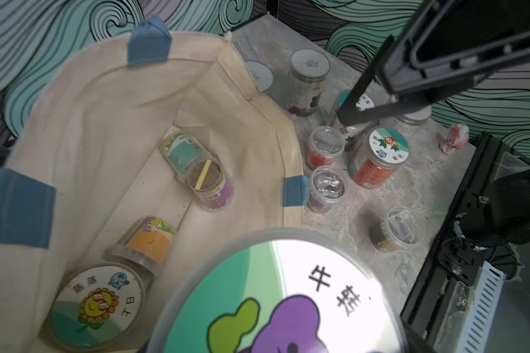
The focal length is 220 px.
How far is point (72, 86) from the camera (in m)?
0.16
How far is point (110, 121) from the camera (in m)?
0.23
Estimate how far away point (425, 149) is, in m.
0.53
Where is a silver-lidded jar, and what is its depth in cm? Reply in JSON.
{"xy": [309, 69], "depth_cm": 44.3}
